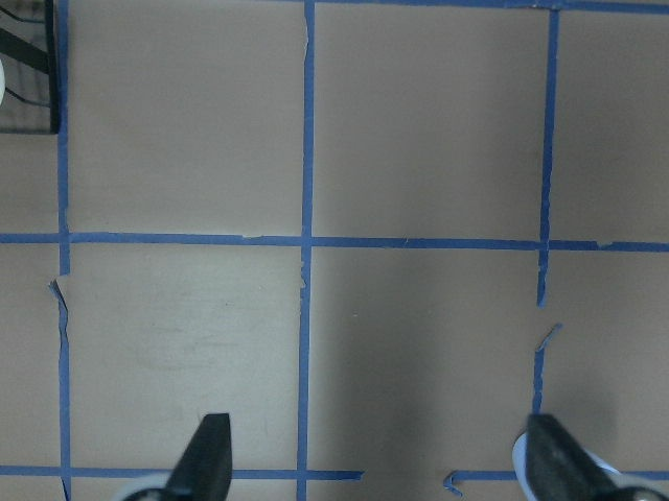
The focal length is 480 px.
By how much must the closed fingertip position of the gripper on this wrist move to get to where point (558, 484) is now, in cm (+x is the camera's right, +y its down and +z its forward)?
(4.4, 0.2, -3.7)

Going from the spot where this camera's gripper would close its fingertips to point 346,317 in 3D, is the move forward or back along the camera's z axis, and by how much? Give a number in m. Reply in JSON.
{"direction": "forward", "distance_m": 0.329}

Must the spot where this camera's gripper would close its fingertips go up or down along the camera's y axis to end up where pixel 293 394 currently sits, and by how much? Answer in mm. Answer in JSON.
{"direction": "down", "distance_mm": 88}

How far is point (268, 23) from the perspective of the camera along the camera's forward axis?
1.555 feet

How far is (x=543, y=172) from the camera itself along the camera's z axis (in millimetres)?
487

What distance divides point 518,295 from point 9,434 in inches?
21.07

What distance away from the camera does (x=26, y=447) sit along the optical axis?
488mm

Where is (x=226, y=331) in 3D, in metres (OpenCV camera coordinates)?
(-0.114, 0.082, 0.487)

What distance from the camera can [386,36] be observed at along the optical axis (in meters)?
0.477

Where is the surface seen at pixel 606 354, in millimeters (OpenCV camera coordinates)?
(275, 108, 496)

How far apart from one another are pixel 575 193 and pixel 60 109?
0.519 meters

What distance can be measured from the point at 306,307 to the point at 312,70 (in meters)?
0.236

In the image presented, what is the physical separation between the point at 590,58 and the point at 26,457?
697 mm

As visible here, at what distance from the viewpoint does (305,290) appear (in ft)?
1.598

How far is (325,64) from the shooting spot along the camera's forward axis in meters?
0.477

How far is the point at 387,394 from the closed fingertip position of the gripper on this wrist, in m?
0.347

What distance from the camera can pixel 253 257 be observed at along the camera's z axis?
484mm

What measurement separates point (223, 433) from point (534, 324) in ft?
1.402

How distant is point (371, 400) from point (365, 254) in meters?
0.150

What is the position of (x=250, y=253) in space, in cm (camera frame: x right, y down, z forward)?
(-8.9, 0.3, 48.4)

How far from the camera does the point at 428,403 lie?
0.495 meters

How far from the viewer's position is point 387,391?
1.619ft
